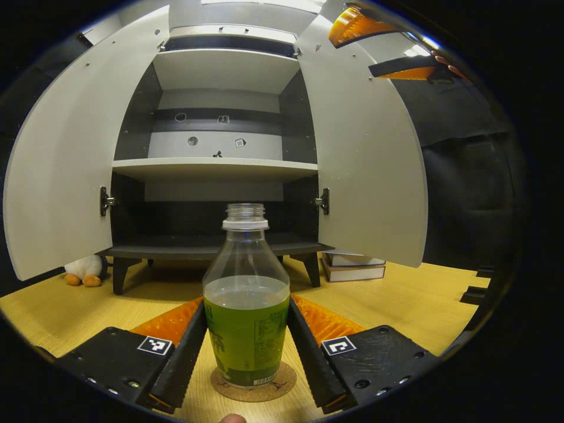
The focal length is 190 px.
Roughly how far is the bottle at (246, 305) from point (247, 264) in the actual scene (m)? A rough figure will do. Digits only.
0.03
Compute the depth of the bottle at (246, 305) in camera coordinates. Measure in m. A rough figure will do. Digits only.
0.09
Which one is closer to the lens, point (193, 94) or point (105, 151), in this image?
point (105, 151)
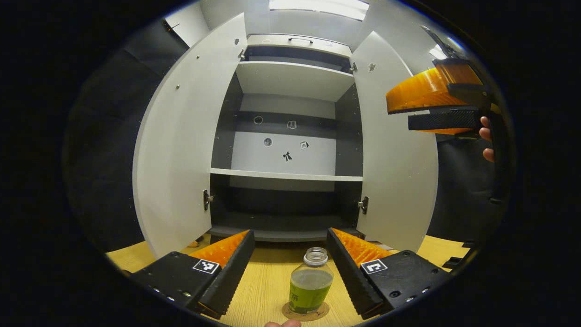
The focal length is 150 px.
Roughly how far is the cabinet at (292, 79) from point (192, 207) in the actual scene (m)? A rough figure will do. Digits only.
0.60
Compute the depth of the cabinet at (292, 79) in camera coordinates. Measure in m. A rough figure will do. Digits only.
0.52
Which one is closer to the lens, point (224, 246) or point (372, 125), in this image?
point (224, 246)
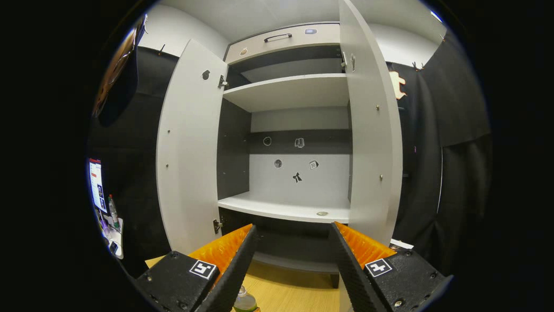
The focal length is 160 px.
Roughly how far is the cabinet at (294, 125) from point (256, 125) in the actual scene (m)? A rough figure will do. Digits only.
0.21
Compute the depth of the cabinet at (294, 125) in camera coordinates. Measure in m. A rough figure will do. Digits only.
0.78
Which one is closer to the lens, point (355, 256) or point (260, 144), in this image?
point (355, 256)
